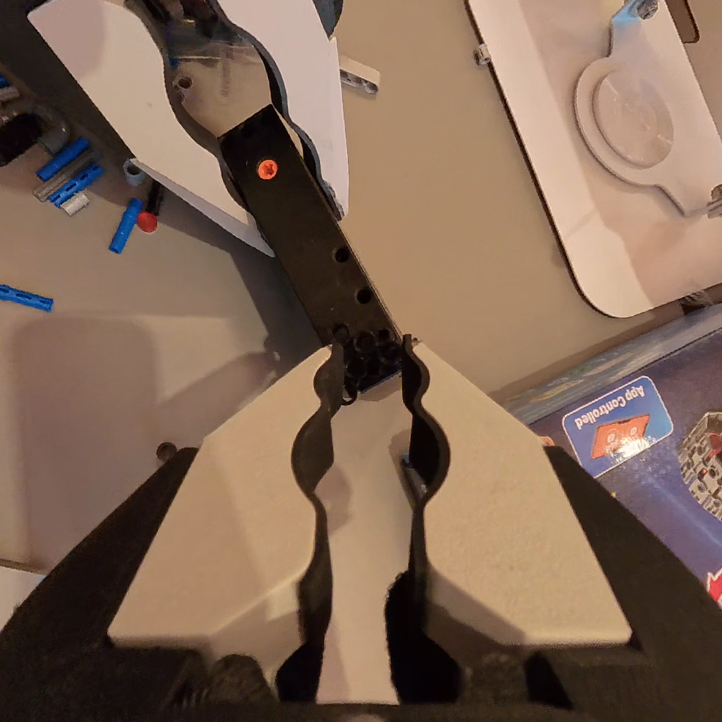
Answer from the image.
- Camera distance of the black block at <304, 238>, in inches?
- 7.0 in
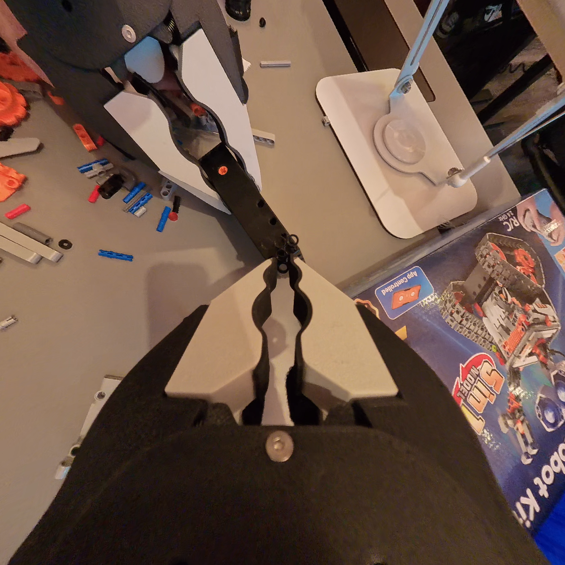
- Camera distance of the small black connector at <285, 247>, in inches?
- 6.3 in
